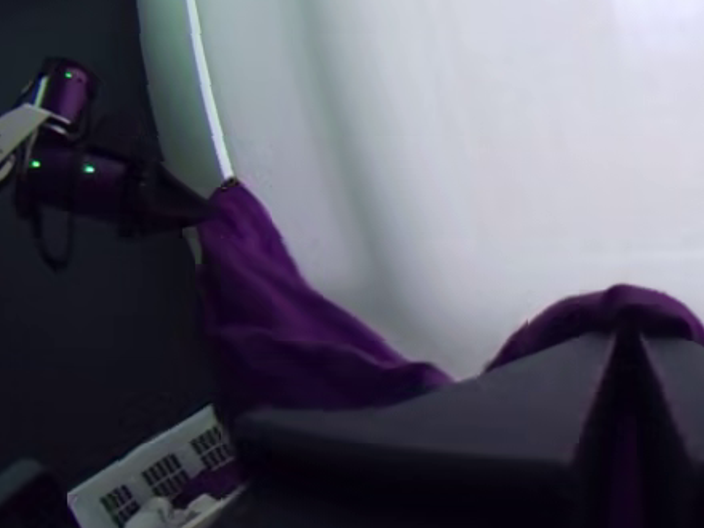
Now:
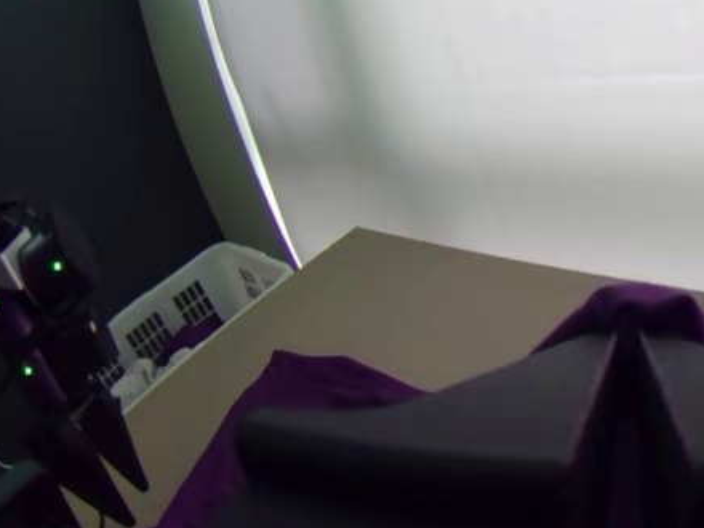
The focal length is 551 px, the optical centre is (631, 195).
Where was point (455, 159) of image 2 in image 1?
[485, 337]
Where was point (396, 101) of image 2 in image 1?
[420, 274]
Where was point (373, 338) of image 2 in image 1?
hidden
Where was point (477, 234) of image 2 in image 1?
hidden
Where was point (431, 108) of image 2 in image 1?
[458, 284]
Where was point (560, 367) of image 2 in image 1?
on the gripper
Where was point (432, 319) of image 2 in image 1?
hidden
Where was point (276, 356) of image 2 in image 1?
out of view
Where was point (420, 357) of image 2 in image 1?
out of view
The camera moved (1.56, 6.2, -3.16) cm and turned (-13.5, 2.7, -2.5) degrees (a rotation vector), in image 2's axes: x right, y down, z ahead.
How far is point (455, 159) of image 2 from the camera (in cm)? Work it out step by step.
Match in image 1: (485, 337)
Lens distortion: too large to triangulate
Depth ≈ 71.1 cm
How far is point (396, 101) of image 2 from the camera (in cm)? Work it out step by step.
Match in image 1: (420, 274)
Lens distortion: too large to triangulate
Depth ≈ 71.3 cm
